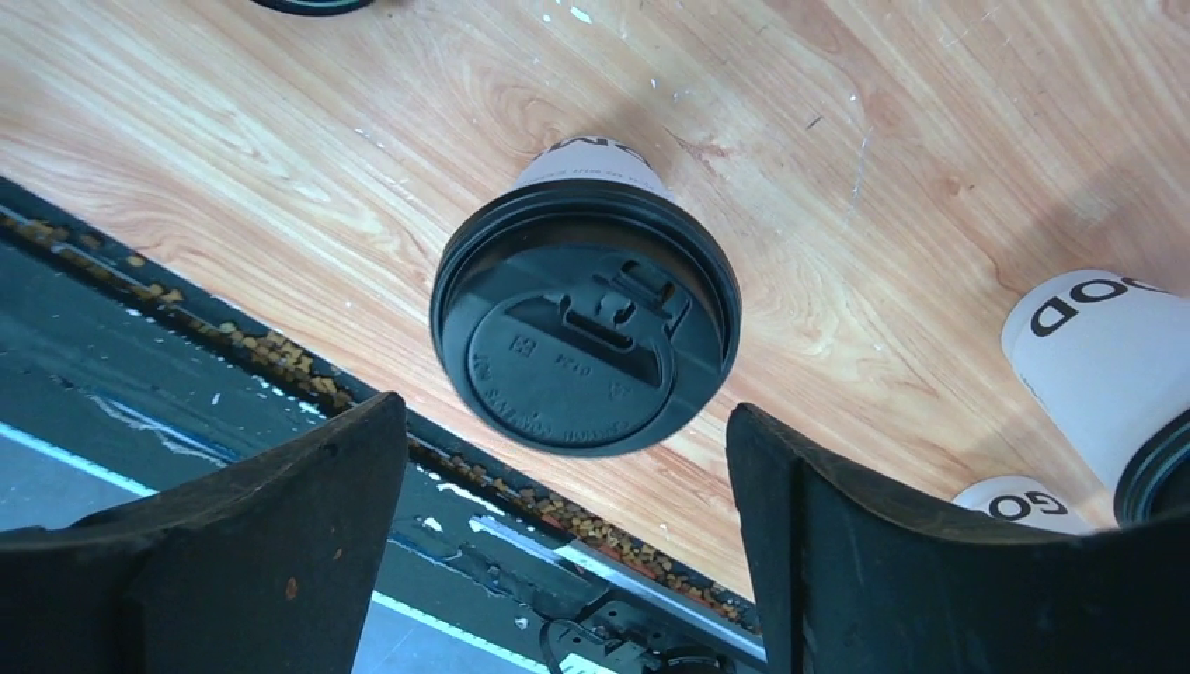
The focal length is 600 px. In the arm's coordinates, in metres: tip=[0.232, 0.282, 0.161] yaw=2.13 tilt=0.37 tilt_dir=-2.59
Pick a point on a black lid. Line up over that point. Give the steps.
Black lid: pixel (584, 308)
Where the gripper would land: (568, 359)
Error right in the picture ≈ 0.006 m
Error up in the picture ≈ 0.017 m
Picture right, in the arm's axes = (cos(yaw), sin(yaw)) = (cos(2.13), sin(2.13)) = (-0.531, 0.848)
Picture up, in the arm's axes = (-sin(yaw), cos(yaw)) = (-0.848, -0.531)
Move = error right * picture right + error up * picture up = 0.006 * (-0.531, 0.848) + 0.017 * (-0.848, -0.531) = (-0.018, -0.004) m
Goal = tip + move = (0.232, 0.282) + (-0.018, -0.004) = (0.214, 0.278) m
Length of the move = sqrt((-0.018)^2 + (-0.004)^2) = 0.018 m
Lined up before moving (within 0.02 m)? 0.018 < 0.02, so yes
